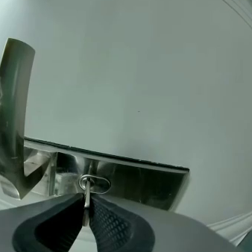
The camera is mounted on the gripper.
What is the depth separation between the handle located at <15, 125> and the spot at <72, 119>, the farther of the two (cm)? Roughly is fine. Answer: Roughly 6 centimeters.
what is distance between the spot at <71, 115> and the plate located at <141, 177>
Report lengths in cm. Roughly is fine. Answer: Roughly 11 centimeters.
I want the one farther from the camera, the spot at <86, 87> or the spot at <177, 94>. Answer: The spot at <177, 94>.
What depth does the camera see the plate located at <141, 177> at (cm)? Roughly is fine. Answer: Roughly 13 centimeters.
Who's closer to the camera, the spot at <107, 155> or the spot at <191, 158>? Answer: The spot at <107, 155>.
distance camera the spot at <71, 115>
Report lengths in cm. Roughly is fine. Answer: Roughly 11 centimeters.
